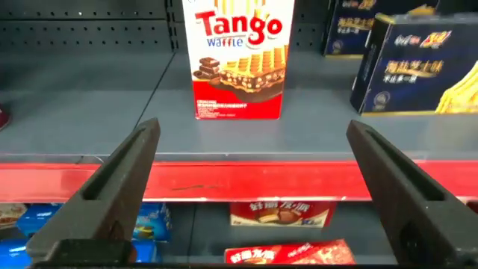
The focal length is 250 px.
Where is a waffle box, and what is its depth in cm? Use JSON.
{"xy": [239, 60], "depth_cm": 26.5}
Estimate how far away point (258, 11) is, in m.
0.23
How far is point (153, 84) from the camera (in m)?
0.37
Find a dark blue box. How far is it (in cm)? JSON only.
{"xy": [411, 67], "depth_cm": 27.4}
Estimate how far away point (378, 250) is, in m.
0.57
